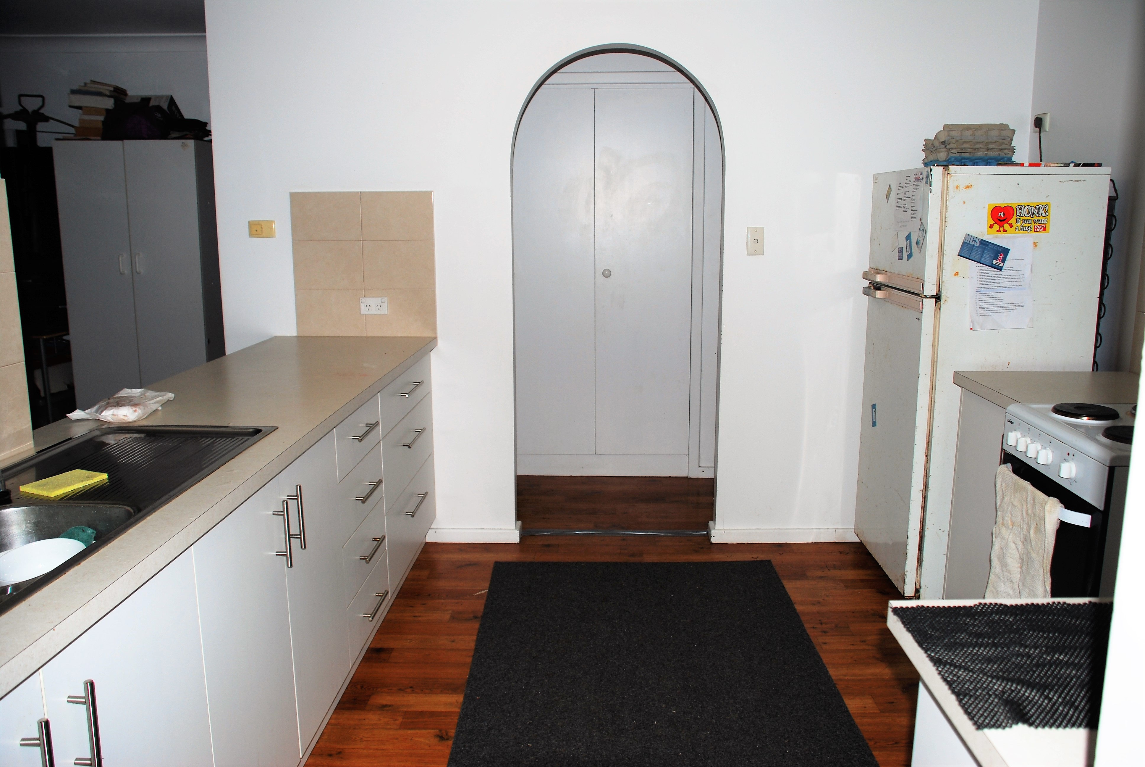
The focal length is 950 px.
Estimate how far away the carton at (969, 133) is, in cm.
339.9
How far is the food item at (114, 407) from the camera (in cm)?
256.5
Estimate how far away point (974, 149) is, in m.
3.44
